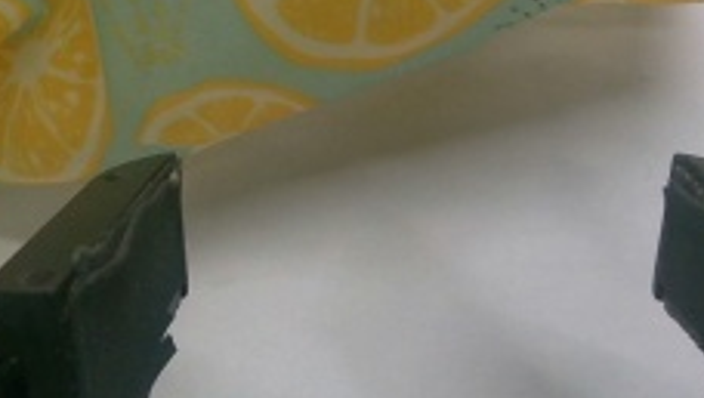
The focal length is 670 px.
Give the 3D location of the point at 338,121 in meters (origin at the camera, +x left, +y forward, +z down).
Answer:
(0.003, 0.167, -0.019)

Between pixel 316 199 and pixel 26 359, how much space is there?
3.70 inches

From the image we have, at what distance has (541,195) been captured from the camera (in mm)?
154

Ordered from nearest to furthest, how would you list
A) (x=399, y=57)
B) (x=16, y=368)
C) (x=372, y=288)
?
1. (x=16, y=368)
2. (x=399, y=57)
3. (x=372, y=288)

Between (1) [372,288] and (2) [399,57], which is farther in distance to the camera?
(1) [372,288]

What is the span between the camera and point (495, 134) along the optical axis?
6.42 inches

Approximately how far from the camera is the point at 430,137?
164 millimetres

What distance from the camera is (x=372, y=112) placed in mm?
168

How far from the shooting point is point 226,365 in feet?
0.450

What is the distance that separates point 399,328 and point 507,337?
0.072 feet

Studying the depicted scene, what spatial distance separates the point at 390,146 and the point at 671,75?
0.076m

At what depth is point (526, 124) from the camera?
16.4 centimetres

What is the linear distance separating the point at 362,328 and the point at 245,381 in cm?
2.6

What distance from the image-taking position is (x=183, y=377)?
136 mm

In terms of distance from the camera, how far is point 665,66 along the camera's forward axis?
6.74 inches

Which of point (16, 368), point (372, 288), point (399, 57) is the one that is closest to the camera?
point (16, 368)

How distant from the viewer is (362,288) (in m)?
0.145

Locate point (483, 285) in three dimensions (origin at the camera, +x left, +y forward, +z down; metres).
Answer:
(-0.028, 0.144, 0.018)

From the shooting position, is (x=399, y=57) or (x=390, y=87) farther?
(x=390, y=87)

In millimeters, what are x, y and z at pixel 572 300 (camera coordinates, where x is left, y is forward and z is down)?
(-46, 142, 21)

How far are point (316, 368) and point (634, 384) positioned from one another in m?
0.063

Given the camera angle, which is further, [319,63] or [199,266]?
[199,266]

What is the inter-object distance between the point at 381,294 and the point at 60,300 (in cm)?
8.7
